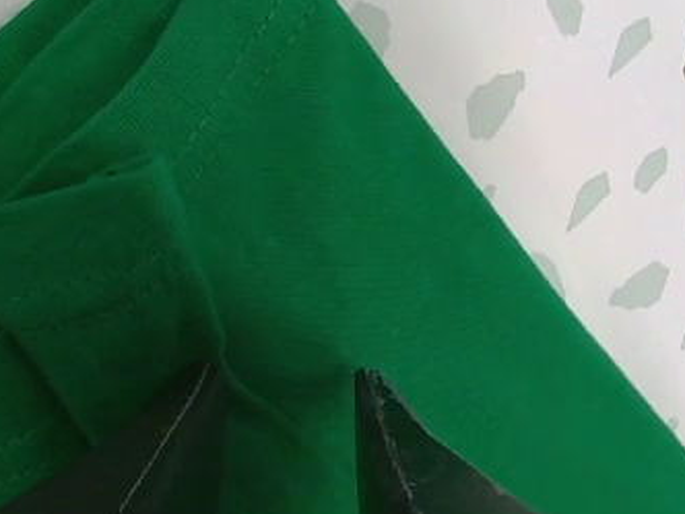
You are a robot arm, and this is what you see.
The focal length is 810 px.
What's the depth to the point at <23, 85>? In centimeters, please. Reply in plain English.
Depth: 12.9 centimeters.
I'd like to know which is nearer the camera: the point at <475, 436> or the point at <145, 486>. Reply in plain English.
It's the point at <145, 486>.
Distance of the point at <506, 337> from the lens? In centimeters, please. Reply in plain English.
17.4 centimeters from the camera.
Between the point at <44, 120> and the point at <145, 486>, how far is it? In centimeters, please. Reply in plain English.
Approximately 6.9 centimeters.
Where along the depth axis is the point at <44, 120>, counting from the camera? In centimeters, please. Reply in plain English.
The camera is 13.2 centimeters from the point at <44, 120>.
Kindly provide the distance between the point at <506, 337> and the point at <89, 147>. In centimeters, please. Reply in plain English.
About 9.4 centimeters, straight-line.
